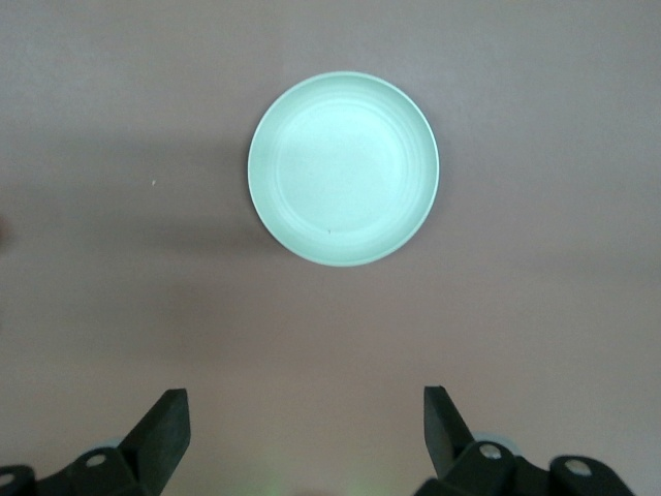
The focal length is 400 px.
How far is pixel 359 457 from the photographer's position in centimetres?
62.0

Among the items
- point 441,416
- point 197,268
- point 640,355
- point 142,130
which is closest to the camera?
point 441,416

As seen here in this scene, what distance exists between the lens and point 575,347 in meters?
0.565

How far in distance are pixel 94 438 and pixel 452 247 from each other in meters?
0.601

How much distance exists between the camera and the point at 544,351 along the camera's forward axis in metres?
0.566

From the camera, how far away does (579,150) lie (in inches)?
19.01

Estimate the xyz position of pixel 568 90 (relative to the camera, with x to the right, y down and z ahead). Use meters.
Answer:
(0.275, -0.186, 0.462)

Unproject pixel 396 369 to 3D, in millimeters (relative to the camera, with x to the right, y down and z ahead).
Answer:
(90, 172, 572)

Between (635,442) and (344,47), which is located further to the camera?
(635,442)

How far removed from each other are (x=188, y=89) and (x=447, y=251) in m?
0.373

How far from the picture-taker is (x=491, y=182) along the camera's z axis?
1.620ft

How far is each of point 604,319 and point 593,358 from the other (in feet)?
0.201

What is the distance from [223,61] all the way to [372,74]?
0.557 ft

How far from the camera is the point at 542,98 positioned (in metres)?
0.465

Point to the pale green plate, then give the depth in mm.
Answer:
[343,168], 485 mm

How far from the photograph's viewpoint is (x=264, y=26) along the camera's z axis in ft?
1.444

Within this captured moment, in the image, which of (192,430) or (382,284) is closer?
(382,284)

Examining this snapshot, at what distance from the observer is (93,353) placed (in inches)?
22.10
